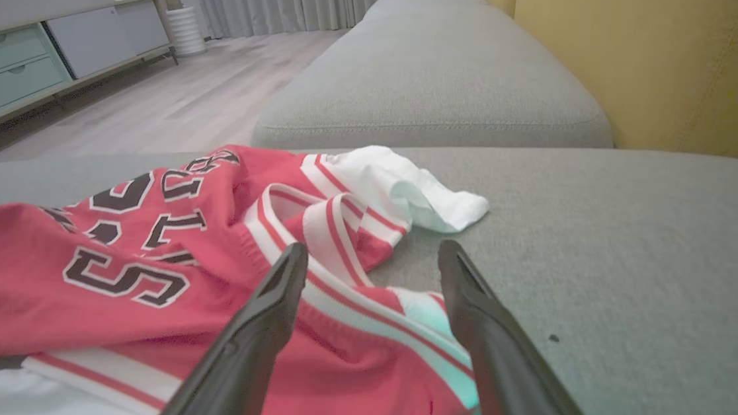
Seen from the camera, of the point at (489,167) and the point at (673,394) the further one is the point at (489,167).
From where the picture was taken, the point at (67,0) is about 204.9 cm away.
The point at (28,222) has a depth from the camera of 17.4 cm.
